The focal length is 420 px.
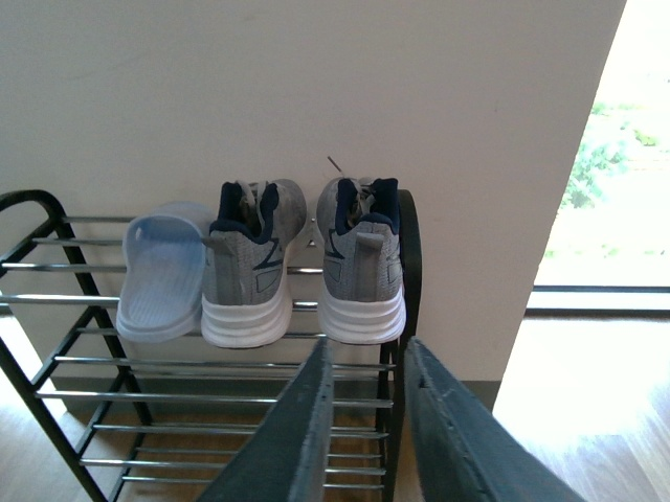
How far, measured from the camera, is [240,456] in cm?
6.3

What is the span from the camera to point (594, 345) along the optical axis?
108.6 cm

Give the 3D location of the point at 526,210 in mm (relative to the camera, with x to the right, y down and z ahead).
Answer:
(270, -64, 588)

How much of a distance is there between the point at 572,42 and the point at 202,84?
1.418ft

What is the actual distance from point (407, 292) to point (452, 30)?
305 millimetres

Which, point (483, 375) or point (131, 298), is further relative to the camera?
point (483, 375)

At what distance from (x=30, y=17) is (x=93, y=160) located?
0.555ft

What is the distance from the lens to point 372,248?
12.21 inches

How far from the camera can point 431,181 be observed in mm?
568

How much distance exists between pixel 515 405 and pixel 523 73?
28.42 inches

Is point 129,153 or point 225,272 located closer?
point 225,272

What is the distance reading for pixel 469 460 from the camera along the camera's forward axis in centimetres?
6.4

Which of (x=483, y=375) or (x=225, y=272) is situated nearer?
(x=225, y=272)

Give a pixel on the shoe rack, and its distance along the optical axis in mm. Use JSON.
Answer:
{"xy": [63, 361], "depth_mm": 579}

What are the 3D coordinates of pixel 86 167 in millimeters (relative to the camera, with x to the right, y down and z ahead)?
(-341, -121, 566)

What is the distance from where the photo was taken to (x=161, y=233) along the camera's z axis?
1.561 feet

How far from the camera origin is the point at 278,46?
1.571 feet

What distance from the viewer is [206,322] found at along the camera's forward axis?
1.173ft
